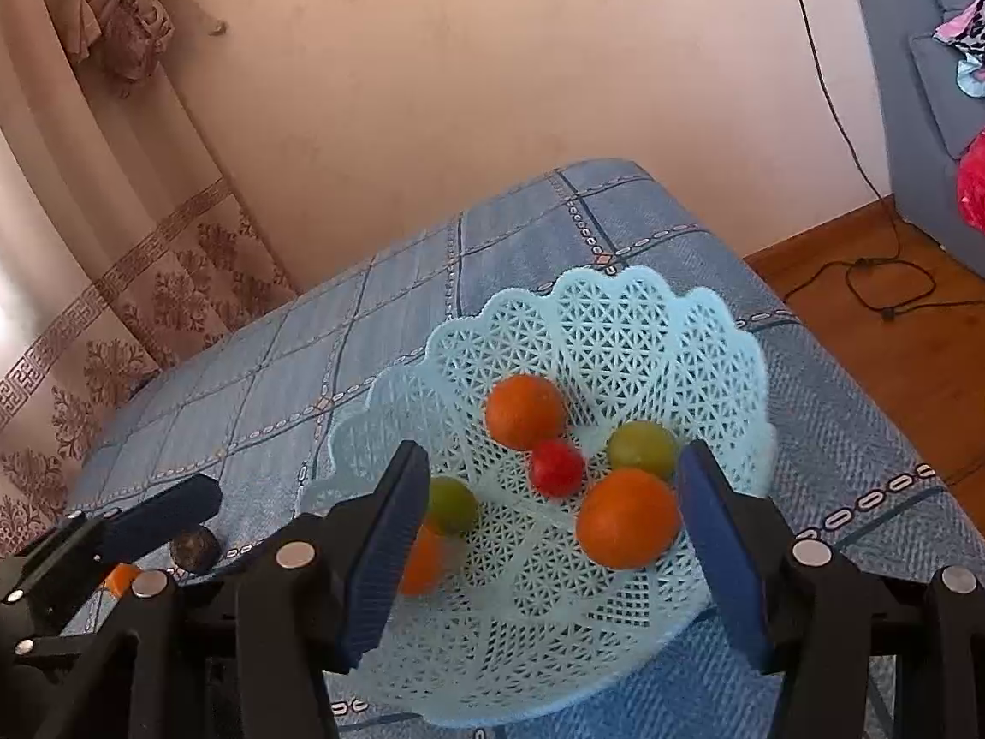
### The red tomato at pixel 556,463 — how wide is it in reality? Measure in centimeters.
about 2.4 cm

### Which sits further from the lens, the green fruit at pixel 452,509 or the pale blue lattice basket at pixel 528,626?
the green fruit

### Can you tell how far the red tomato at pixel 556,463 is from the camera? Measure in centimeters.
about 22.0 cm

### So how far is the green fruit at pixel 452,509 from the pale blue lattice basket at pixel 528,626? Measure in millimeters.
about 65 mm

